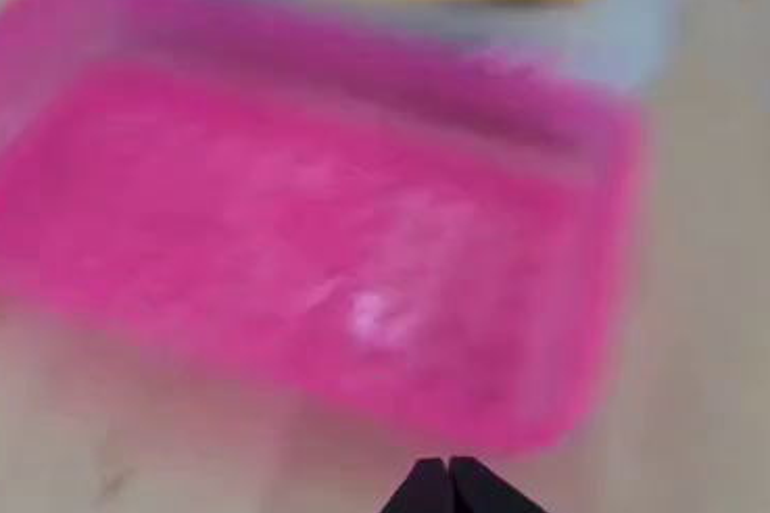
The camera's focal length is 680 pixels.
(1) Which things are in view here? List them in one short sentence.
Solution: A pink tray, a pale beige surface, a bluish-grey patch behind the tray and the dark tips of a gripper are in view.
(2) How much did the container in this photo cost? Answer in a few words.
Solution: Can't tell from the photo.
(3) To get the tool pointing straight at the pink tray at pixel (x=268, y=228), which way do I go and by how much in inches?
Solution: Left 2.0 inches; up 0.7 inches
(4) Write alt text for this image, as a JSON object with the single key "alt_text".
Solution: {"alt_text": "Blurry close-up of a bright pink tray on a pale beige surface, with dark gripper tips at the bottom edge."}
(5) Estimate depth: the pink tray at pixel (x=268, y=228). Measure in inches.
Solution: 9.5 inches
